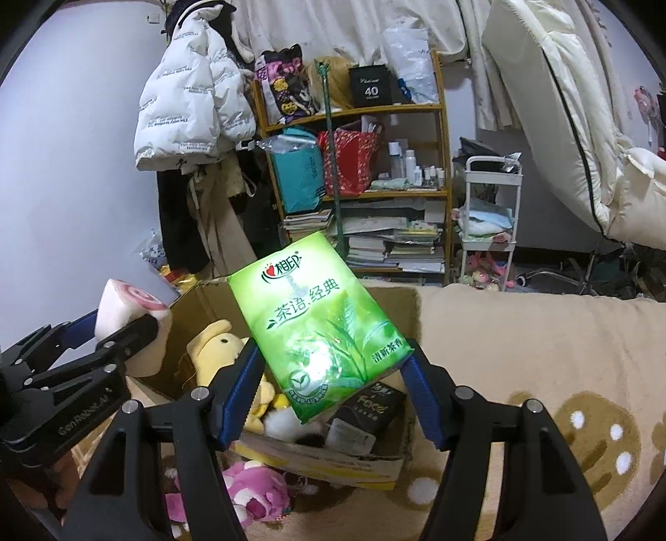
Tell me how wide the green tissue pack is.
2.0in.

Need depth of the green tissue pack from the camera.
3.8in.

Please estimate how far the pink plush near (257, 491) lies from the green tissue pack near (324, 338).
6.0in.

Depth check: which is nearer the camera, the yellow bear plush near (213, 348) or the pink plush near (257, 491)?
The pink plush.

